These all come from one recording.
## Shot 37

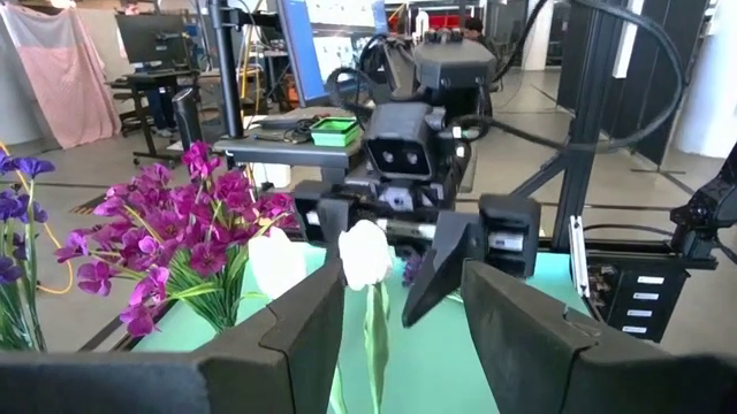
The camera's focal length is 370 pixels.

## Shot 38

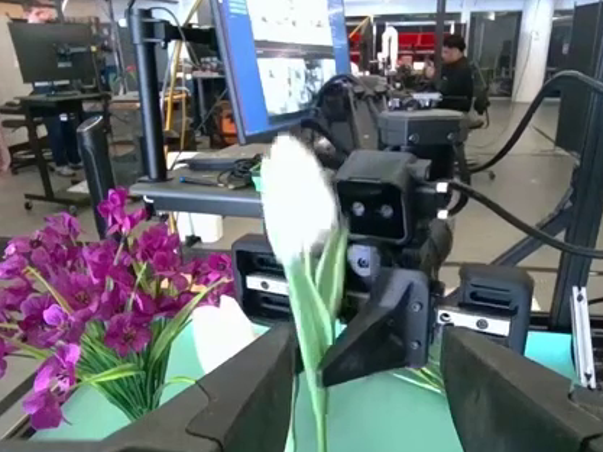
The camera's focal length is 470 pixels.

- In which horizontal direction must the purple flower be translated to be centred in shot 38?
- right
